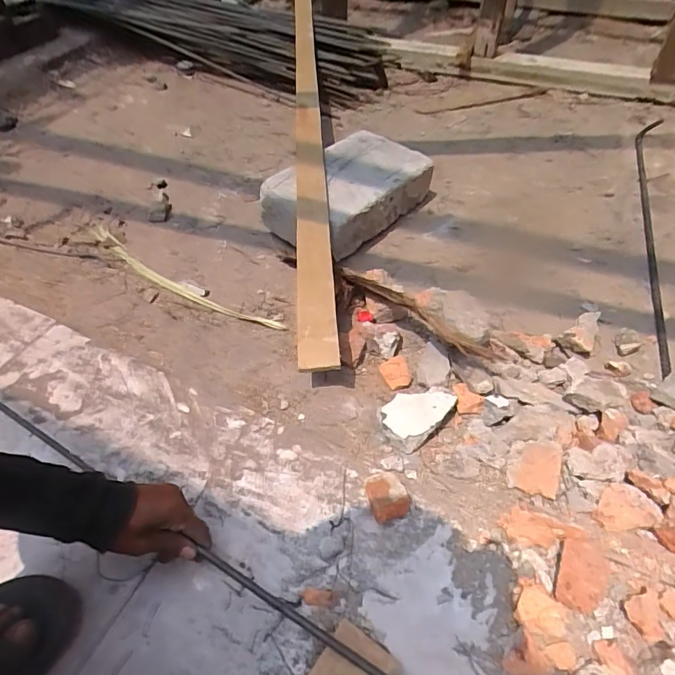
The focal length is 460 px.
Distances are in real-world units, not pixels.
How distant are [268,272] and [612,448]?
0.632 meters

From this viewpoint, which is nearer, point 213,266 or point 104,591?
point 104,591

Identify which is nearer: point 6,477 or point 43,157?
point 6,477

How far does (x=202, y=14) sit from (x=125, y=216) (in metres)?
0.800

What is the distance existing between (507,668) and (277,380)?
418 mm

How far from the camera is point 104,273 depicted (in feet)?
2.897

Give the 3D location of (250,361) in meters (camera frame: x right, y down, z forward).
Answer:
(-0.130, 0.036, 0.682)

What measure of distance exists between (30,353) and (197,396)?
0.944 ft

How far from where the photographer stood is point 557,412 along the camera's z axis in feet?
2.061

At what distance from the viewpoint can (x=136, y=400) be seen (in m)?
0.643

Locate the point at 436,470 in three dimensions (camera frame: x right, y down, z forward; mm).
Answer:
(123, 166, 568)

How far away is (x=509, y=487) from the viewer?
54.9cm

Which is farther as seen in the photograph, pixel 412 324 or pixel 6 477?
pixel 412 324

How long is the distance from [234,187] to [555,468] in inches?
34.75

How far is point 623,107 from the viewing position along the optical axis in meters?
1.214

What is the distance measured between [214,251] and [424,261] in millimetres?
420

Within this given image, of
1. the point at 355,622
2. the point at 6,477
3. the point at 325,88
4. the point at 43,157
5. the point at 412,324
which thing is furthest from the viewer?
the point at 325,88

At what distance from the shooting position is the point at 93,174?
1123 millimetres

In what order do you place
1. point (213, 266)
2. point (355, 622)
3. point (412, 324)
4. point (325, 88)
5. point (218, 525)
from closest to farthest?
point (355, 622) < point (218, 525) < point (412, 324) < point (213, 266) < point (325, 88)

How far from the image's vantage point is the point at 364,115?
1287 mm

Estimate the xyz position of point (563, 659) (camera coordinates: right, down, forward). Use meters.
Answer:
(0.212, 0.301, 0.427)

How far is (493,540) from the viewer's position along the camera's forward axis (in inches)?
19.82

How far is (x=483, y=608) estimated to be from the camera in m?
0.468
